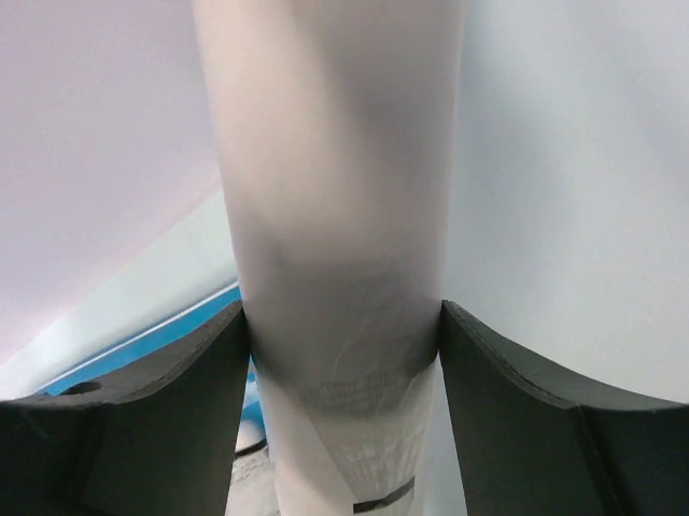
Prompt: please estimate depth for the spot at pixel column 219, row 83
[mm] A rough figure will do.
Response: about 88 mm

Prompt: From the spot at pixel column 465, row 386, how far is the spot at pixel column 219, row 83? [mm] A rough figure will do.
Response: about 95 mm

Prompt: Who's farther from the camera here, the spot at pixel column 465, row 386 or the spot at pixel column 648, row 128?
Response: the spot at pixel column 648, row 128

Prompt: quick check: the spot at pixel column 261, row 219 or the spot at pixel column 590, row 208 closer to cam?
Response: the spot at pixel column 261, row 219

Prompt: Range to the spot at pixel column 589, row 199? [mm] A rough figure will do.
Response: about 224 mm

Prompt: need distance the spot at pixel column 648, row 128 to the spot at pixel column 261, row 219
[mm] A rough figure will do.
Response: about 213 mm

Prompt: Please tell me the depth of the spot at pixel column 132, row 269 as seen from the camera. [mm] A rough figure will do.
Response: about 441 mm

